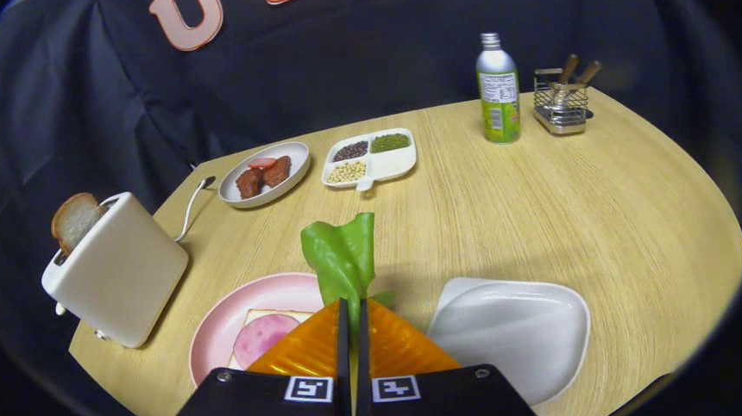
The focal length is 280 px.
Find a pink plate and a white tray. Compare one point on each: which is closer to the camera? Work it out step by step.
Pink plate: pixel (287, 290), depth ≈ 27.7 cm
White tray: pixel (391, 164), depth ≈ 42.1 cm
Compare the depths: 27.7 < 42.1
Closer: pink plate
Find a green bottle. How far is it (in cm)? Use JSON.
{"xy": [498, 79], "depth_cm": 32.4}
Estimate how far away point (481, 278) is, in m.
0.24
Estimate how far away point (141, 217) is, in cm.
30.1
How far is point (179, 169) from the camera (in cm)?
94.9
